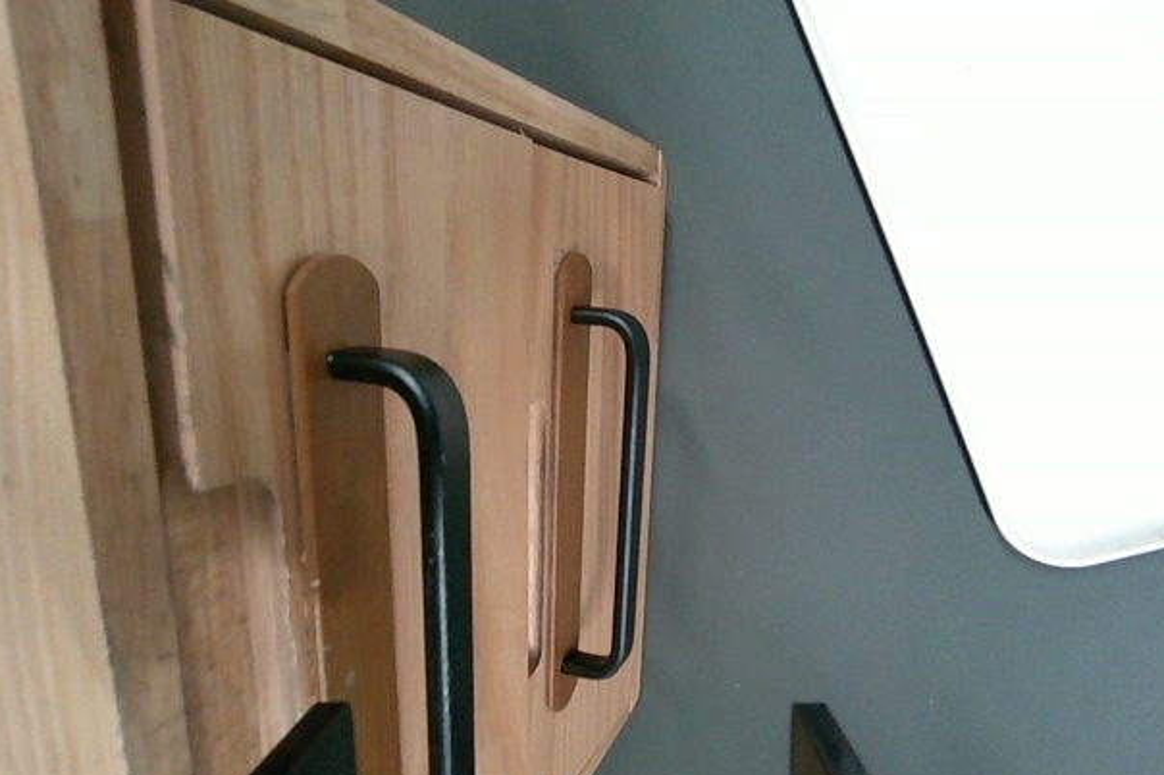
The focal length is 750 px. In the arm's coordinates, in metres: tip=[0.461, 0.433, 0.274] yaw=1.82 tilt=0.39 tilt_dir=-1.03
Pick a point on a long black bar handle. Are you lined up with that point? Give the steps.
Long black bar handle: pixel (577, 664)
Spot straight below the gripper: (786, 437)
Offset right in the picture ≈ -0.073 m
Offset up in the picture ≈ -0.085 m
Picture right, in the arm's axes = (cos(yaw), sin(yaw)) = (cos(1.82), sin(1.82)) = (-0.247, 0.969)
Picture up, in the arm's axes = (-sin(yaw), cos(yaw)) = (-0.969, -0.247)
Move = offset right · picture right + offset up · picture up = -0.073 · (-0.247, 0.969) + (-0.085) · (-0.969, -0.247) = (0.100, -0.050) m
Target = tip + move = (0.461, 0.433) + (0.100, -0.050) = (0.561, 0.383) m
Distance to move = √(0.100² + (-0.050)²) = 0.112 m
Lined up (within 0.02 m)? 0.112 ≥ 0.02, so no
